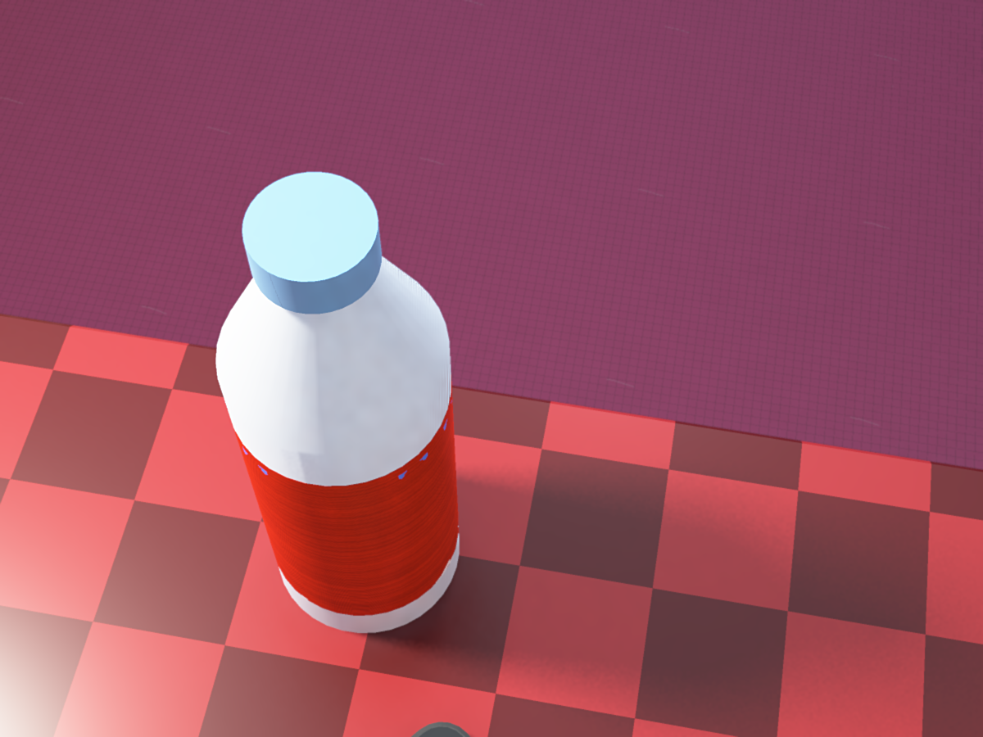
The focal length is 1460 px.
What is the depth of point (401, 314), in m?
0.350
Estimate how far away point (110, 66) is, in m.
1.768
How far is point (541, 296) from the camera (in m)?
1.598
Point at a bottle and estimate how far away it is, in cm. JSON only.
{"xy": [342, 409], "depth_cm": 34.8}
